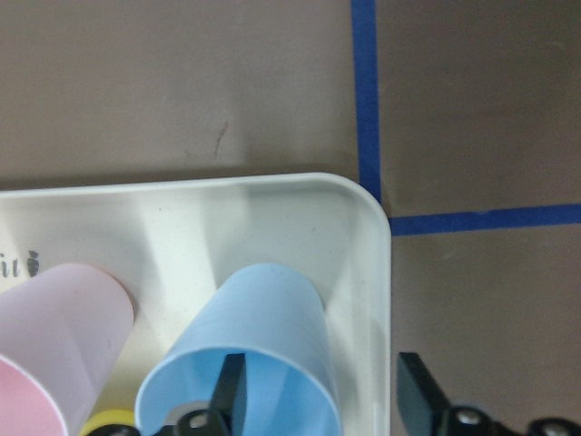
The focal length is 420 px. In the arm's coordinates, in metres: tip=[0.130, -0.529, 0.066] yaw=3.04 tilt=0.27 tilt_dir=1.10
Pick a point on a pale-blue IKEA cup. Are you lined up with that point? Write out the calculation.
Pale-blue IKEA cup: pixel (265, 313)
Spot straight below the gripper: (325, 370)
Gap right in the image: about -0.024 m
Gap up in the image: about 0.017 m
Image right, in the arm's axes = (cos(yaw), sin(yaw)) = (cos(3.04), sin(3.04)) = (-0.995, 0.101)
Image up, in the arm's axes = (-sin(yaw), cos(yaw)) = (-0.101, -0.995)
Move = gap right * image right + gap up * image up = -0.024 * (-0.995, 0.101) + 0.017 * (-0.101, -0.995) = (0.022, -0.019) m
Goal = tip + move = (0.130, -0.529) + (0.022, -0.019) = (0.152, -0.548) m
Length of the move = sqrt(0.022^2 + (-0.019)^2) = 0.029 m
Lined up (within 0.02 m)? 0.029 >= 0.02, so no
